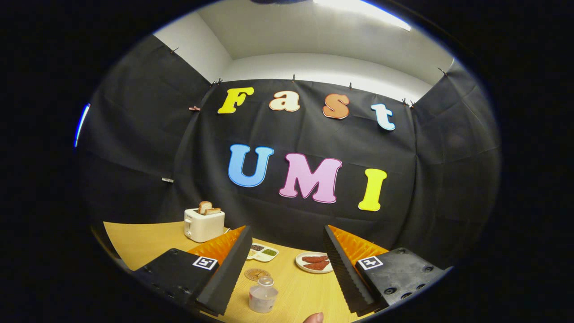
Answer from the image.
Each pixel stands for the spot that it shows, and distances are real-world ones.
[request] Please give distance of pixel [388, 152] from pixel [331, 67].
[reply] 112.3 cm.
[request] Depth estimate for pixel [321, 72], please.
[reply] 109.9 cm.
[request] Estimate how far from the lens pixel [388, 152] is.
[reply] 82.0 cm.
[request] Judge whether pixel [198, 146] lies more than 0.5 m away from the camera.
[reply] Yes.
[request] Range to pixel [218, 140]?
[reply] 100.2 cm.
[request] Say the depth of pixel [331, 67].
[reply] 111.4 cm.
